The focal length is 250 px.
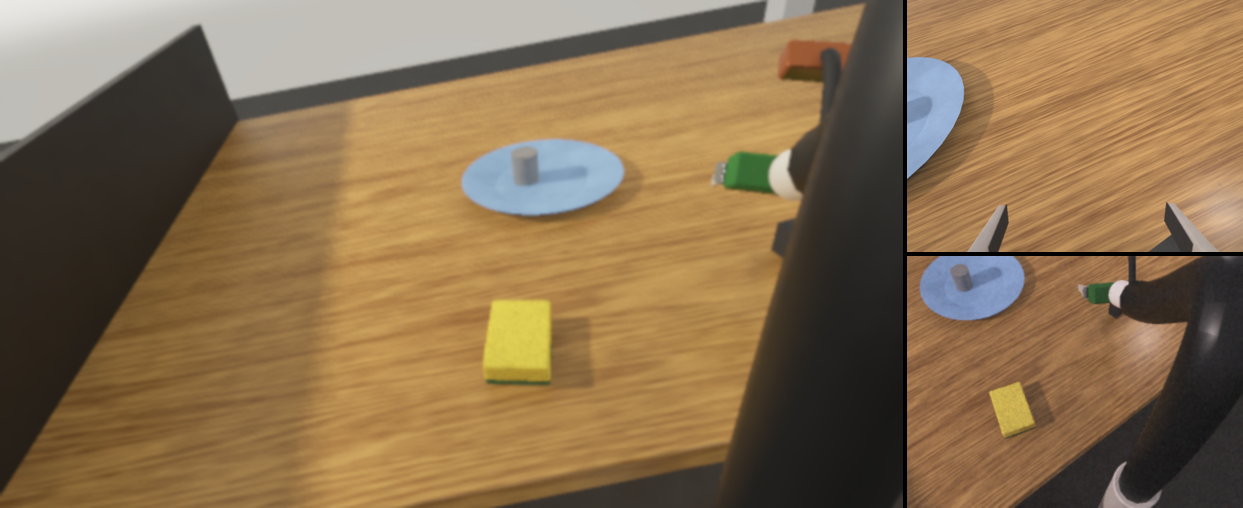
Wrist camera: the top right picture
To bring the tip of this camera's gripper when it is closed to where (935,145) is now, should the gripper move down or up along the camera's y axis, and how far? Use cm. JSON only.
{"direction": "up", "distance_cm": 3.1}

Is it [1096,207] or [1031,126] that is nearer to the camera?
[1096,207]

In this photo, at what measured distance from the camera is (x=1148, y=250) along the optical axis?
0.203 metres

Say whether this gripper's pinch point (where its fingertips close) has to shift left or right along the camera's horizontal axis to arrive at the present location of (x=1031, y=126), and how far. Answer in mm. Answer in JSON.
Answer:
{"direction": "left", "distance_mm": 59}

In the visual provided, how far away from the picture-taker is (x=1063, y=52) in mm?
382

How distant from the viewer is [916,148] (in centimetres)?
29.2

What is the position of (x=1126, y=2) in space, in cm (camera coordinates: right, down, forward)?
(9.2, -21.9, 44.7)

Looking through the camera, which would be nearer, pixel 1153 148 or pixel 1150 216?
pixel 1150 216

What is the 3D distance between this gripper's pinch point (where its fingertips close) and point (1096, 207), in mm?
81

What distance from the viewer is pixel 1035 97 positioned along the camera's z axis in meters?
0.331

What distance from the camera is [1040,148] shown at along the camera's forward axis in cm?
28.0

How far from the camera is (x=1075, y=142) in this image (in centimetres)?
27.8

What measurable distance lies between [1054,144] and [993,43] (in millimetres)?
244

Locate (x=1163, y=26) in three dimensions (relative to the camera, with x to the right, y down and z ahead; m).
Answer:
(0.136, -0.154, 0.388)

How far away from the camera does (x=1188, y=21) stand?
0.386 metres

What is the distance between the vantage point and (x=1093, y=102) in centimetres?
31.1

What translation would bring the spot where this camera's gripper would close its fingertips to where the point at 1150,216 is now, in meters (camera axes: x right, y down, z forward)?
(0.058, 0.026, 0.066)

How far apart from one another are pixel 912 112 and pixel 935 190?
13.6 centimetres

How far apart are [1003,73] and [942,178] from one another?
172mm

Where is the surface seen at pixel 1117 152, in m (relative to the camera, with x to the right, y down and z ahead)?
(0.044, 0.028, 0.263)

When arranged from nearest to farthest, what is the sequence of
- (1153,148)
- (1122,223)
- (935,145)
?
(1122,223), (1153,148), (935,145)

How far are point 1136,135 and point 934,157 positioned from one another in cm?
23.3

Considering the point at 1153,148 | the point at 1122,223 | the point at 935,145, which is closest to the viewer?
the point at 1122,223

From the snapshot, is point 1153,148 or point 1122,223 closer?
point 1122,223

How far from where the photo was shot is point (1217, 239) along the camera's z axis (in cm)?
20.1

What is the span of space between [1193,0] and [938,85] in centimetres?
42.4

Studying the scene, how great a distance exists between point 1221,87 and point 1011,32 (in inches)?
13.37
